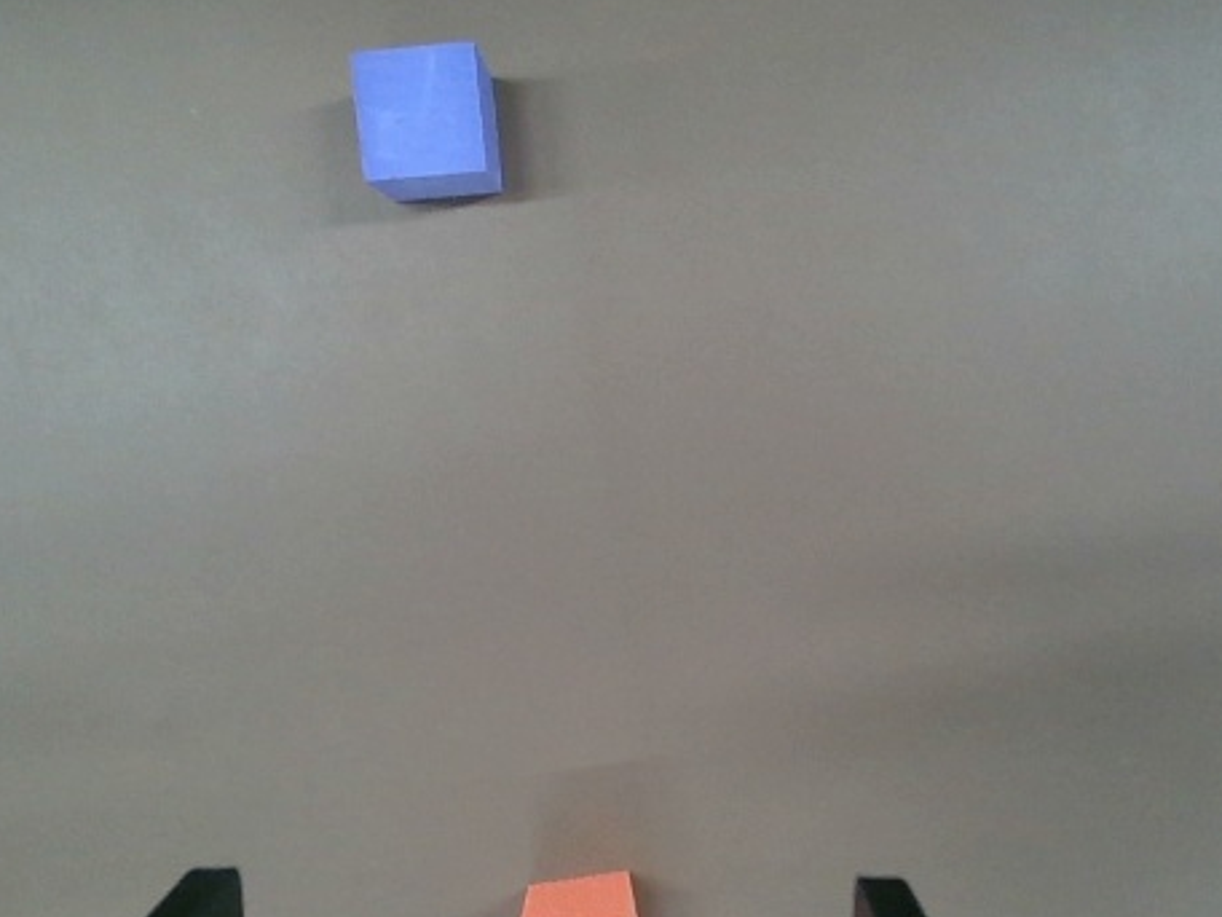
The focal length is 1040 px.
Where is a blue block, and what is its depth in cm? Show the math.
Position in the image: (424, 97)
Edges: (419, 47), (434, 199)
Span in pixels = √((434 − 419)² + (199 − 47)²) = 153 px
Actual span ≈ 7.1 cm
Depth = focal length × actual span ÷ span in pixels = 1040 × 7.1 ÷ 153 = 48.3 cm
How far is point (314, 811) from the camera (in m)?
0.603
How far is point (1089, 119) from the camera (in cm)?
54.4
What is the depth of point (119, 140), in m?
0.547
